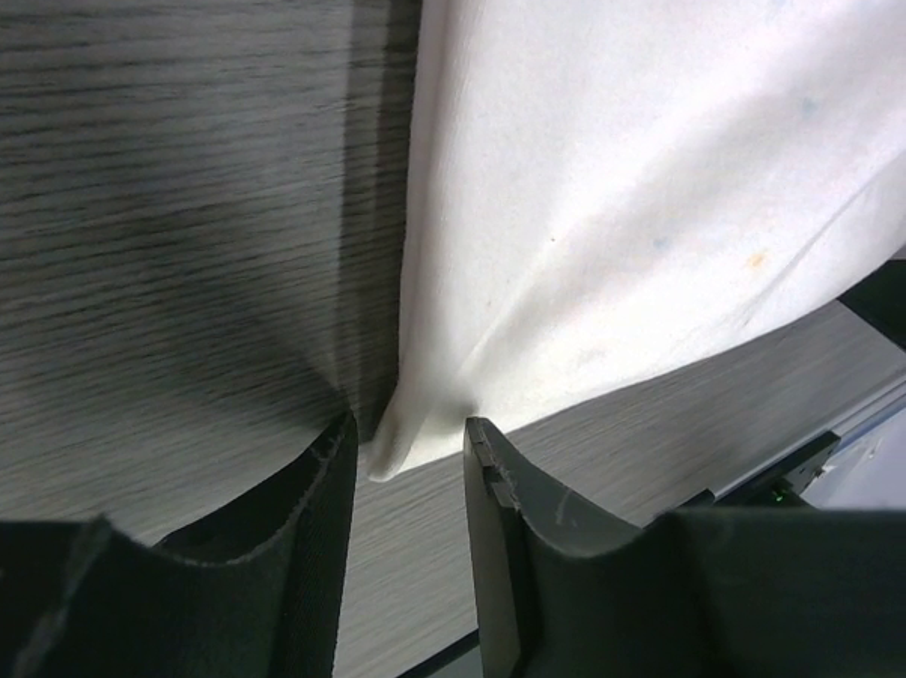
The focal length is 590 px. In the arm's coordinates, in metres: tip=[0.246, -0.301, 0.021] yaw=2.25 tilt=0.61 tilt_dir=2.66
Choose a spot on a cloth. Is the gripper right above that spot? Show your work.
Cloth: pixel (653, 176)
Going straight down, the gripper lands at: (412, 425)
Gap right in the image ≈ 0.064 m
Gap up in the image ≈ 0.054 m
Image right, in the arm's axes = (cos(yaw), sin(yaw)) = (cos(2.25), sin(2.25)) = (-0.628, 0.778)
Image up, in the arm's axes = (-sin(yaw), cos(yaw)) = (-0.778, -0.628)
Move = gap right × image right + gap up × image up = 0.064 × (-0.628, 0.778) + 0.054 × (-0.778, -0.628) = (-0.082, 0.016) m
Target = tip + move = (0.246, -0.301) + (-0.082, 0.016) = (0.164, -0.285) m
Distance to move = √((-0.082)² + 0.016²) = 0.084 m
Lined up (within 0.02 m)? 0.084 ≥ 0.02, so no
